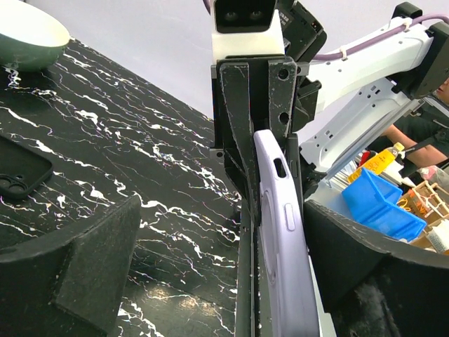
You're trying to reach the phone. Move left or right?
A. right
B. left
B.
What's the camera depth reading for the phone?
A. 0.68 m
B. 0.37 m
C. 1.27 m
B.
